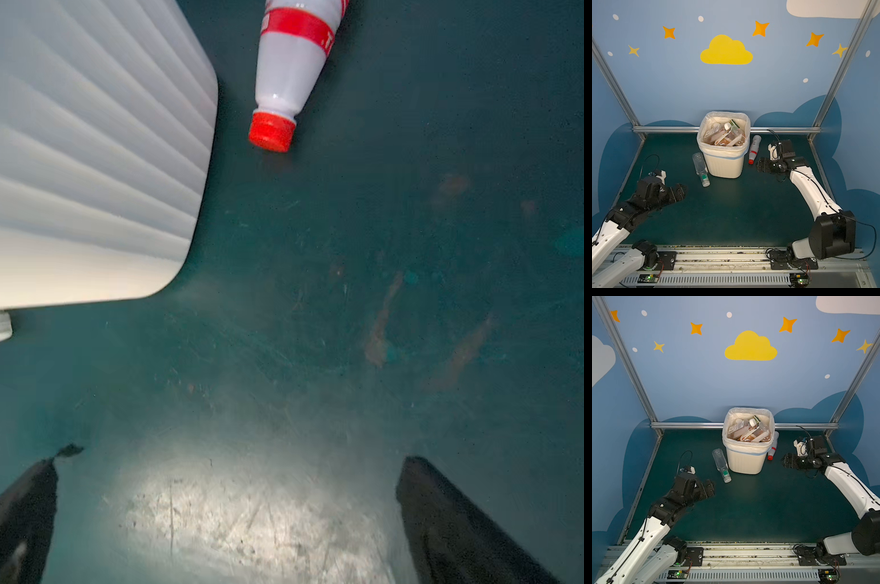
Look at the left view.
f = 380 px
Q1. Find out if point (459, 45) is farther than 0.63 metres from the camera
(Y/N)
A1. N.

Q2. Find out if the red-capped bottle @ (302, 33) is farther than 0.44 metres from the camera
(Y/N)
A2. N.

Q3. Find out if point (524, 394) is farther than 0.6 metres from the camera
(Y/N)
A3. N.

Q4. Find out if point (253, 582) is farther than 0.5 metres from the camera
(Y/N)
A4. N.

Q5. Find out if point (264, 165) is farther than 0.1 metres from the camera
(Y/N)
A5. Y.

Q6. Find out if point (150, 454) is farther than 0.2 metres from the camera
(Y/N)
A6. Y.

